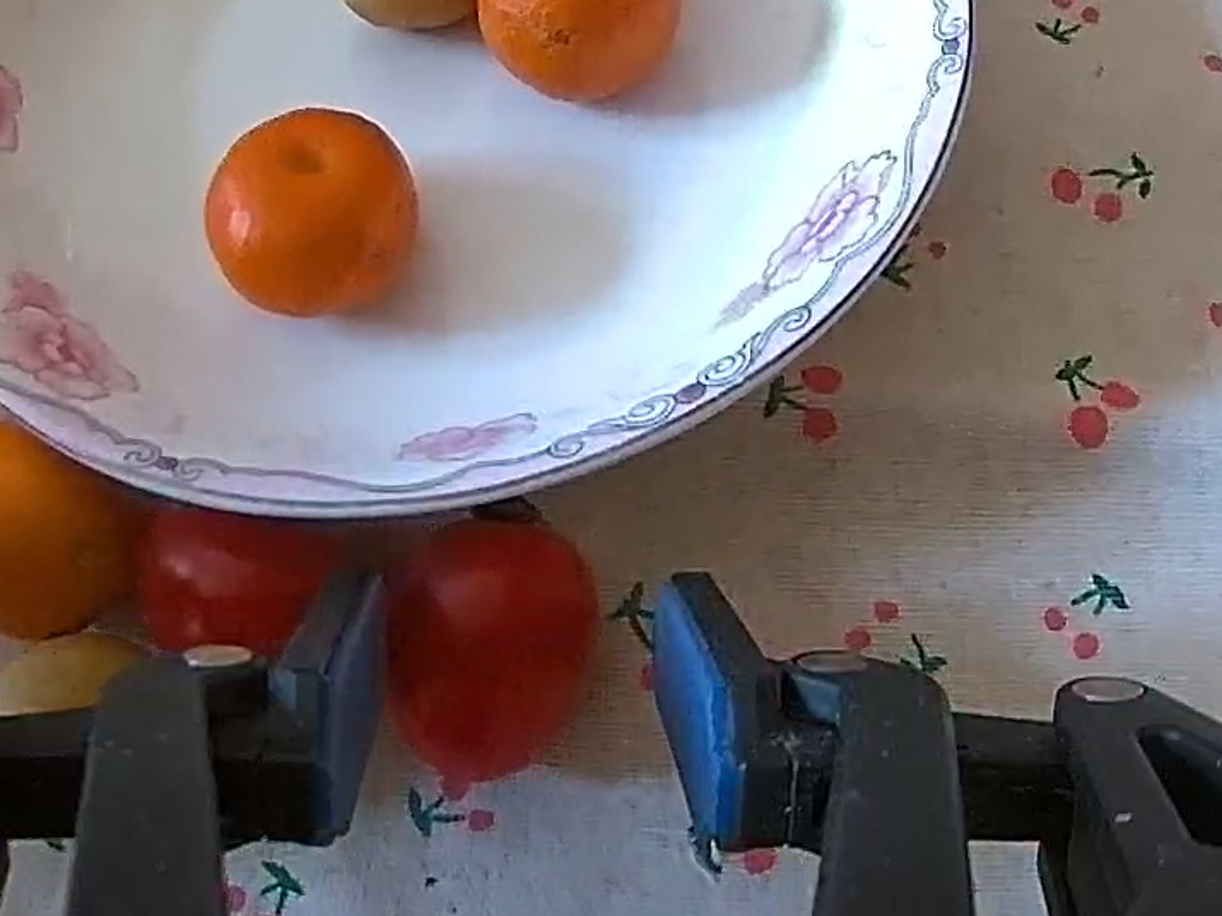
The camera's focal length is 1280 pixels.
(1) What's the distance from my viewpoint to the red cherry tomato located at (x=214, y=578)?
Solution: 164 mm
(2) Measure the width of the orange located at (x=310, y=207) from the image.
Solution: 33 mm
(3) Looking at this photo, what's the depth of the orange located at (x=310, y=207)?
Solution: 187 mm
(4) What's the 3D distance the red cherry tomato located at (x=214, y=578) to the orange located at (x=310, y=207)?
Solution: 57 mm
